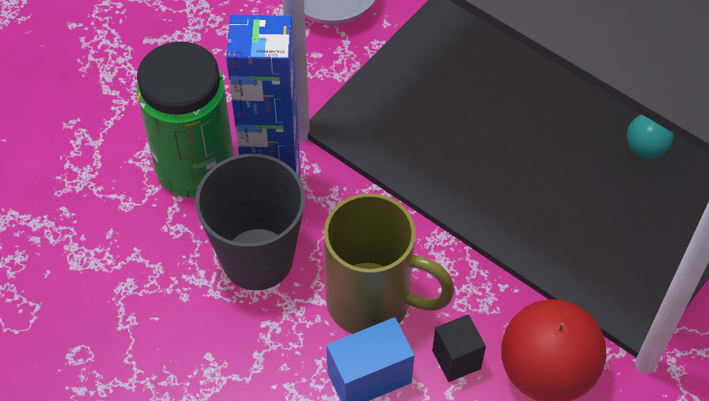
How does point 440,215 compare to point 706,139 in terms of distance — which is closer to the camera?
point 706,139

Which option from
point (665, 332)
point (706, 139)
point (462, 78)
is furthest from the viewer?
point (462, 78)

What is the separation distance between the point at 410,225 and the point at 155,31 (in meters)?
0.376

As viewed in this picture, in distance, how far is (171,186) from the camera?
3.578 feet

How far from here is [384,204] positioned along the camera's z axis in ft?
3.224

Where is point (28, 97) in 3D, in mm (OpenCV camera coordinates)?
(-299, -95, 1161)

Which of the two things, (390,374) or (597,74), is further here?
(390,374)

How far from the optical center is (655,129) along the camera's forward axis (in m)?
1.087

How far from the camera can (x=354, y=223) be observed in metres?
1.007

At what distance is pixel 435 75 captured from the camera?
116.5cm

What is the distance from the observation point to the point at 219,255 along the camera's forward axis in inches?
39.92

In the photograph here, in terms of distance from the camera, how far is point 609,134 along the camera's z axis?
3.710 feet

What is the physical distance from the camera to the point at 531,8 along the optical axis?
836 millimetres

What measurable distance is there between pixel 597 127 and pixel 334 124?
23.6 centimetres

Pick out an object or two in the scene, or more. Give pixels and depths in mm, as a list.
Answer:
- box (264, 86): 945 mm
- mug (374, 246): 1042 mm

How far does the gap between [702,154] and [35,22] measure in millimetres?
631

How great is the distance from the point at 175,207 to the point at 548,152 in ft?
1.084

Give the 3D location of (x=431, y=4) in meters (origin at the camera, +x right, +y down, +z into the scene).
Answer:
(0.073, -0.187, 1.209)
